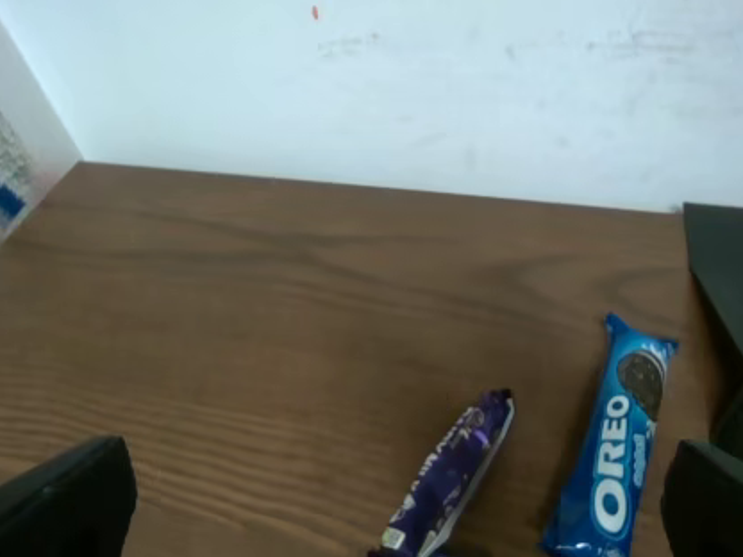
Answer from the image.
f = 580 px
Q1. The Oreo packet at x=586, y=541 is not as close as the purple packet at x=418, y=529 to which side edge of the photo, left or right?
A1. left

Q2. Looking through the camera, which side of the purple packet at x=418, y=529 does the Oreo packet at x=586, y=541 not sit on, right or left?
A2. left

